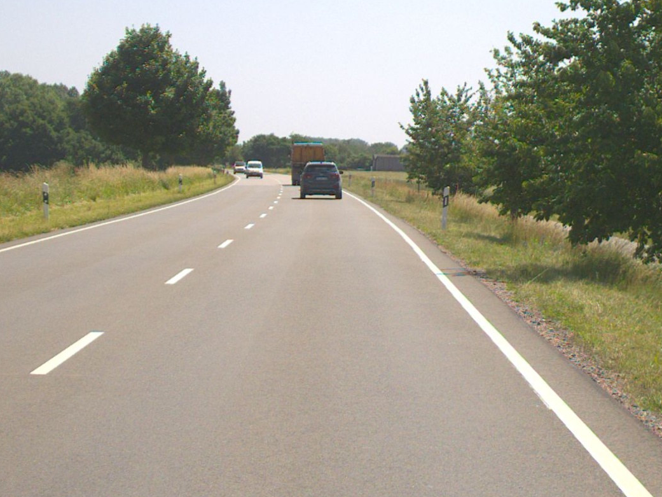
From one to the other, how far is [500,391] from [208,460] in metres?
3.84

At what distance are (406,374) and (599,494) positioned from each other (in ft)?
18.3

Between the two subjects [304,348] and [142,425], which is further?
[304,348]

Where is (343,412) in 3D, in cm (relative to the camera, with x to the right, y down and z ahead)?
(8, 100, 1340)

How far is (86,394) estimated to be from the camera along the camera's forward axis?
562 inches

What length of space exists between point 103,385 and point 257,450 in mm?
3329

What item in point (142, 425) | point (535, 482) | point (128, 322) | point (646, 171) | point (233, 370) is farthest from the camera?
point (646, 171)

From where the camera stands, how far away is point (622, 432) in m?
12.4

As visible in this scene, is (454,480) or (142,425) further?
(142,425)

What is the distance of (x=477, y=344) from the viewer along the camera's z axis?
18287 millimetres

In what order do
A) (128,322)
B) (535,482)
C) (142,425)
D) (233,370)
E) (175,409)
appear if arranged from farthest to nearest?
(128,322), (233,370), (175,409), (142,425), (535,482)

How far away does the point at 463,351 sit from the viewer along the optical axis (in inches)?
693

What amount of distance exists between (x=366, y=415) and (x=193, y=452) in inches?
75.4

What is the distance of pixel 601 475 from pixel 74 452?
9.23 ft

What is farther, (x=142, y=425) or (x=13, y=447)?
(x=142, y=425)

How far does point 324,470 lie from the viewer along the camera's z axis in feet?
35.5

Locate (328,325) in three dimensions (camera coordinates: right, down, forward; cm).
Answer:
(-3, 71, 2044)

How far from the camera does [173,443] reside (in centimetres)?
1197

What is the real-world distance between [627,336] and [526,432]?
7885 millimetres

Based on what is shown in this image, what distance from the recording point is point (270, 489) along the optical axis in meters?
10.2

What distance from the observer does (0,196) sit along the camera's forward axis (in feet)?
171

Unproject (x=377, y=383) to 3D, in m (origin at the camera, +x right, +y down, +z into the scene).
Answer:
(0.32, 0.93, 15.11)

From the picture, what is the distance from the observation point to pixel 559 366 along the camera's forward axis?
54.1 ft
